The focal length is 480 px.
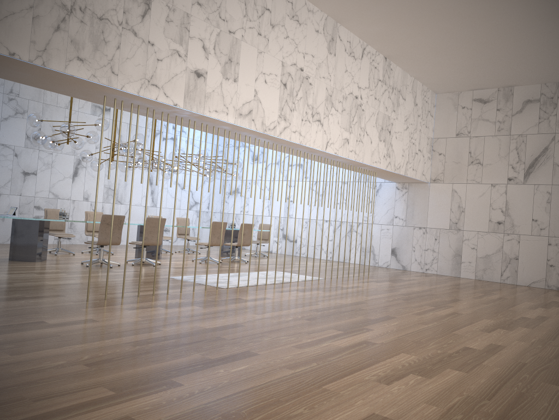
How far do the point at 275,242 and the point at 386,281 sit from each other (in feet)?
22.1

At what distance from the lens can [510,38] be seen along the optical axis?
9407 millimetres

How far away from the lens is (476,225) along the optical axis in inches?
499

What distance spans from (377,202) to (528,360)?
10032mm

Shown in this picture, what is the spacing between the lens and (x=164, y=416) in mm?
2677

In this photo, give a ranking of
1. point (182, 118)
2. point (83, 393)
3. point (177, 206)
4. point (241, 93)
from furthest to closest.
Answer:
point (177, 206), point (241, 93), point (182, 118), point (83, 393)

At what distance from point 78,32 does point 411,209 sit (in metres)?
10.6

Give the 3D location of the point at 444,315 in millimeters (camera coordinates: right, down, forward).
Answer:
(2280, 1458, 6684)

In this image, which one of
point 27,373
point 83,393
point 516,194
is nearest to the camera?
point 83,393

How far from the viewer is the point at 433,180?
13.4 metres

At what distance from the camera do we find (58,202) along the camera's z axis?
13333 mm

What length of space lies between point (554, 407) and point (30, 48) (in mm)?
5468

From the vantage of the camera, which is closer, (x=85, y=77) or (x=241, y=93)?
(x=85, y=77)

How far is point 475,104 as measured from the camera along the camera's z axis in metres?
12.9

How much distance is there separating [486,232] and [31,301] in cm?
1078

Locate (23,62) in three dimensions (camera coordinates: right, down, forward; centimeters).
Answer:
(-256, -147, 483)

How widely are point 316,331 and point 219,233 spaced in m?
6.65

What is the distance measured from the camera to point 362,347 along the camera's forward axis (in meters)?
4.57

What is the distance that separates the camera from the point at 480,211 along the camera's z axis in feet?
41.4

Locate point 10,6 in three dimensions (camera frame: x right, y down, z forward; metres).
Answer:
(-2.58, -1.94, 4.63)

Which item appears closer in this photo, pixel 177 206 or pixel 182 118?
pixel 182 118

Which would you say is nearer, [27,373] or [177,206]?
[27,373]

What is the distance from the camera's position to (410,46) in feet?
33.5
